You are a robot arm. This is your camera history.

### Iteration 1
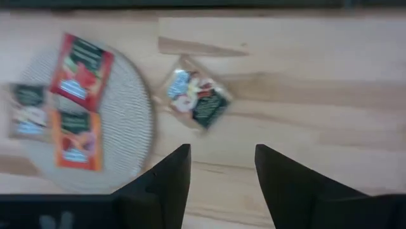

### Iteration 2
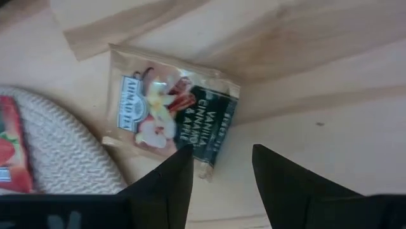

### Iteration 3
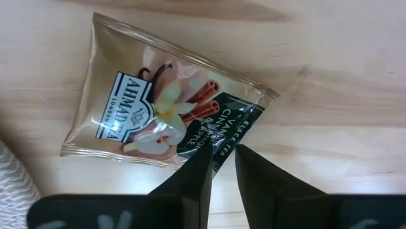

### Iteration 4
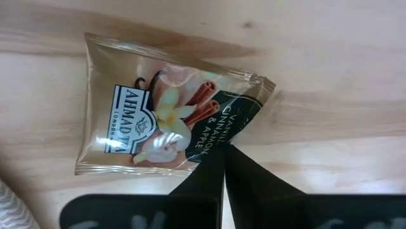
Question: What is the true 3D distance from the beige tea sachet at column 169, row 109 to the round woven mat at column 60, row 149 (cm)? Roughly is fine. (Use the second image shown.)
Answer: 9 cm

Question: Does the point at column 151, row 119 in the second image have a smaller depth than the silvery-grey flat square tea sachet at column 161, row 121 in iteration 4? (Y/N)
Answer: N

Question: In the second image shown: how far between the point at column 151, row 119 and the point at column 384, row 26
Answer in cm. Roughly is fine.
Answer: 12 cm

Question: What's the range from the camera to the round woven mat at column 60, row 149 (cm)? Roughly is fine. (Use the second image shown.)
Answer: 14 cm

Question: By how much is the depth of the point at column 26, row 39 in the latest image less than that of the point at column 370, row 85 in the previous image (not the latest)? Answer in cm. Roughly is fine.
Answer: 3 cm

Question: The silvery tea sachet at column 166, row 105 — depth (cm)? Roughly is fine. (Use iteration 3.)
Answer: 9 cm

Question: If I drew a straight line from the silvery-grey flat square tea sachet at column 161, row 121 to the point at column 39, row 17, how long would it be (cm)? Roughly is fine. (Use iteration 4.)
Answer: 5 cm

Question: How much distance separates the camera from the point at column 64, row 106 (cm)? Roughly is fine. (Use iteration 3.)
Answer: 9 cm

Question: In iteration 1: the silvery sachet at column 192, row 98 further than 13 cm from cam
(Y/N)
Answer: Y

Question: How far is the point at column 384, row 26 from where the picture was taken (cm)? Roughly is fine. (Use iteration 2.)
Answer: 9 cm

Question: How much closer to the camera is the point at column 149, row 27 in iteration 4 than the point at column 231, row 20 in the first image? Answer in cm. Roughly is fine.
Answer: 15 cm

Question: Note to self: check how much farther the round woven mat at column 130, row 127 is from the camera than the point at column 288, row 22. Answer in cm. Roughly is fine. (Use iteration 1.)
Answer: 4 cm

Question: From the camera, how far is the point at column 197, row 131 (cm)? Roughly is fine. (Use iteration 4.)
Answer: 10 cm

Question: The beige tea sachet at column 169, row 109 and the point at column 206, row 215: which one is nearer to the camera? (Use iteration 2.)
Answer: the beige tea sachet at column 169, row 109

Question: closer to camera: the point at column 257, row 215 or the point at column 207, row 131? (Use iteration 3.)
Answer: the point at column 257, row 215

